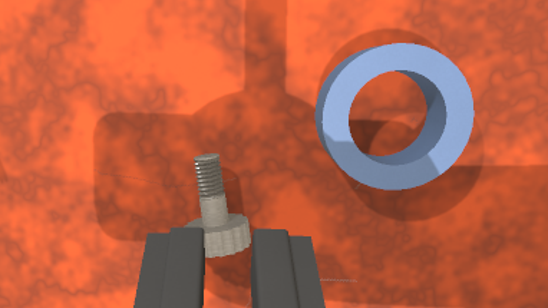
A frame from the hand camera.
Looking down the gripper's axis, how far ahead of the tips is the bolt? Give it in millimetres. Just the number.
45
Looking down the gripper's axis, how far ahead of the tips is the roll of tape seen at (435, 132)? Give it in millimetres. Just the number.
58
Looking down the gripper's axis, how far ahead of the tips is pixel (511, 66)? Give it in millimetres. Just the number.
78
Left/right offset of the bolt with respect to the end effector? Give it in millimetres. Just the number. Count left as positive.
4
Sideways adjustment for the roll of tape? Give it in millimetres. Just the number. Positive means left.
-72
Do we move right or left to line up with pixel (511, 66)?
right
